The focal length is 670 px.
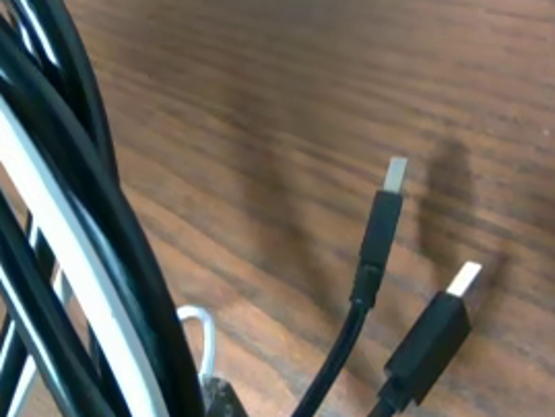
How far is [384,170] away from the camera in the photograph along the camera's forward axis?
0.731 feet

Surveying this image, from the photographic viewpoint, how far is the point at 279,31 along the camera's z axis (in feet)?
0.825

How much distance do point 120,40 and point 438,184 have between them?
0.475 feet

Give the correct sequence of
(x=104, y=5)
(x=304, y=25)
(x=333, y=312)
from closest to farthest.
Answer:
1. (x=333, y=312)
2. (x=304, y=25)
3. (x=104, y=5)

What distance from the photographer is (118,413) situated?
7.8cm

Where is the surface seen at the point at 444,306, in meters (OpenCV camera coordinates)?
(0.044, 0.027, 0.193)

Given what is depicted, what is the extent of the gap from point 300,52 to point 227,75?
0.092ft

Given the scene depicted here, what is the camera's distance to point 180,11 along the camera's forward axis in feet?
0.890

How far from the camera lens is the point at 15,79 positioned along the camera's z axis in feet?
0.235

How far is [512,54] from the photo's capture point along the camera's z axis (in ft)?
0.724

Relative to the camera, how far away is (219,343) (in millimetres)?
223

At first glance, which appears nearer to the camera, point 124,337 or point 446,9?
point 124,337

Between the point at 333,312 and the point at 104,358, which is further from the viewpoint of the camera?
the point at 333,312

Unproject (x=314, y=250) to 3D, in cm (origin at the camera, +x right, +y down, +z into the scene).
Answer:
(1.1, 1.4, 22.2)

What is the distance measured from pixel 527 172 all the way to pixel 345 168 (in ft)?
0.171

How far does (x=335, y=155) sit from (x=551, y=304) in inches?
3.02

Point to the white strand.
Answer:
[5,135]

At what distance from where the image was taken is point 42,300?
0.074m
